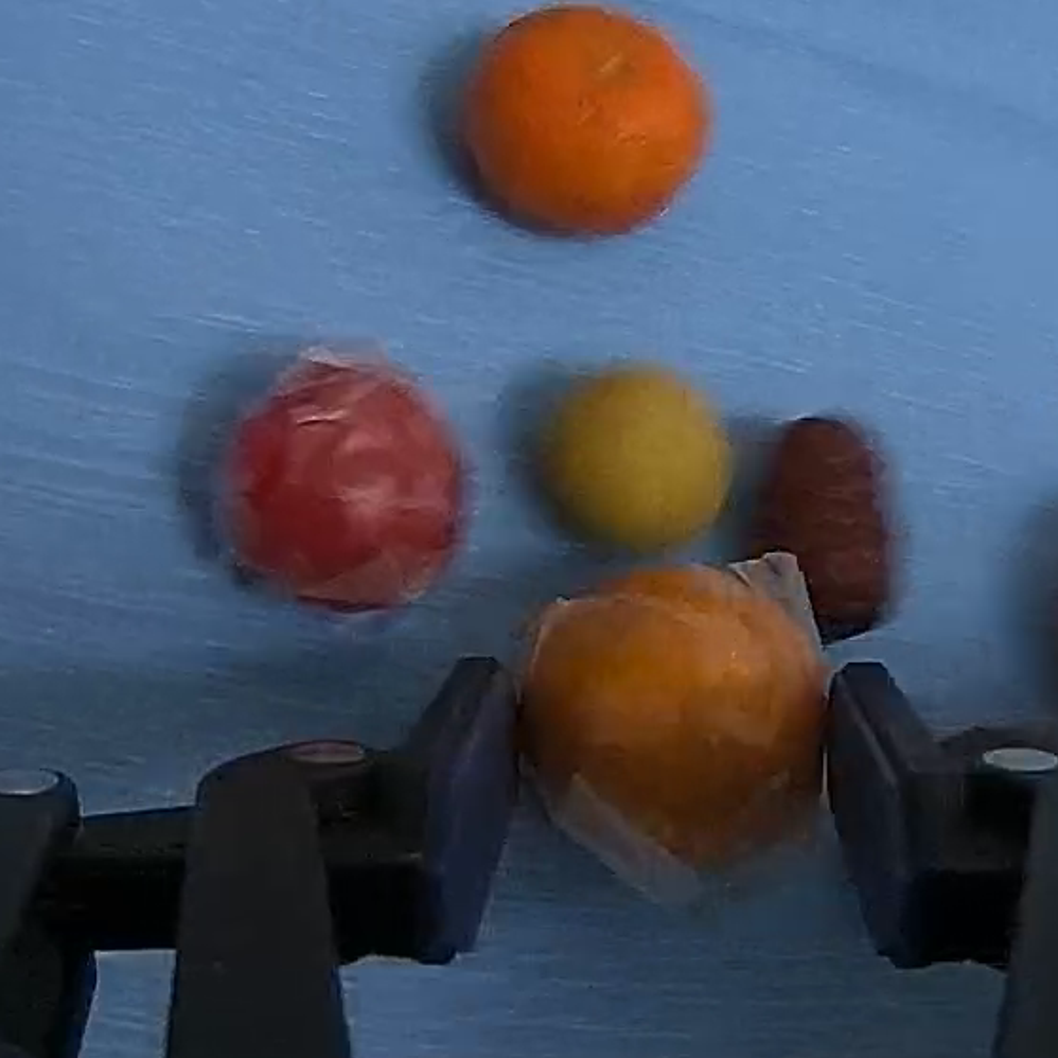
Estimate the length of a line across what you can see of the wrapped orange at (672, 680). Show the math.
Physical span ≈ 3.3 cm
Endpoints: (661, 567), (692, 874)
Apparent span = √((692 − 661)² + (874 − 567)²) = 309 px
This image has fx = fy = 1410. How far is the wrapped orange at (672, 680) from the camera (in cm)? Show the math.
Depth = focal length × physical span / apparent span = 1410 × 3.3 / 309 = 15.1 cm
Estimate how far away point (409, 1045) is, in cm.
16.1
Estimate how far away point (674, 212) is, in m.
0.24
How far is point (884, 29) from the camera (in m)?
0.28
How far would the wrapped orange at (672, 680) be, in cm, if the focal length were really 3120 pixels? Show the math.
Depth = focal length × physical span / apparent span = 3120 × 3.3 / 309 = 33.3 cm
